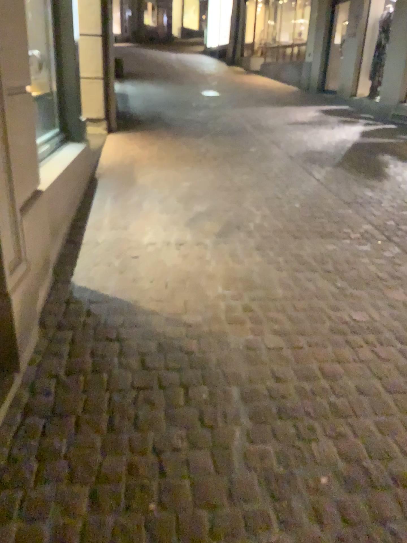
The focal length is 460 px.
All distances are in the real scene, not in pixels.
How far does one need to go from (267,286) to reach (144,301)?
28.6 inches

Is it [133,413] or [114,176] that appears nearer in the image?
[133,413]

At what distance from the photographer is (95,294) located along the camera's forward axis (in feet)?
8.08

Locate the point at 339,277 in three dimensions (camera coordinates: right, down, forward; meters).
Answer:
(0.84, 0.08, 2.81)

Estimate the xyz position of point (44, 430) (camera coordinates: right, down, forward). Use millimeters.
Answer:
(-568, 592, 1639)

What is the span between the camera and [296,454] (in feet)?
5.29

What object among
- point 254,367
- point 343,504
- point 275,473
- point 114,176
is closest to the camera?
point 343,504

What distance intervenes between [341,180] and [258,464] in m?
3.77

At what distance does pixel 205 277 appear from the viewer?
2.71 m

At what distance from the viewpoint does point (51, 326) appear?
2.18 meters

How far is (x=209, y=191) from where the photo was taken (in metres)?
4.14

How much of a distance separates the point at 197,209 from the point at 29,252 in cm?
190

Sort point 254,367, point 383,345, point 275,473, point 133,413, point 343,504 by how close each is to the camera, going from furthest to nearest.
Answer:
point 383,345
point 254,367
point 133,413
point 275,473
point 343,504

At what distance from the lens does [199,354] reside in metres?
2.08

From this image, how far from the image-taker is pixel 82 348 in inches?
81.2

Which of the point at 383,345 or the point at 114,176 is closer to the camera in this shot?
the point at 383,345

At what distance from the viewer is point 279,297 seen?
8.41 ft

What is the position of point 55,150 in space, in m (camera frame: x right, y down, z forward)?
(-1.04, -0.81, 3.23)

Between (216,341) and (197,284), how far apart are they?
0.54 metres

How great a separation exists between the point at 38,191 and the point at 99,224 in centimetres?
116

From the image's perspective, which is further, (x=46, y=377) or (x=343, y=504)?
(x=46, y=377)

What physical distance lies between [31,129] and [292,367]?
5.16 feet

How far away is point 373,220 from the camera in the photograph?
12.4 ft
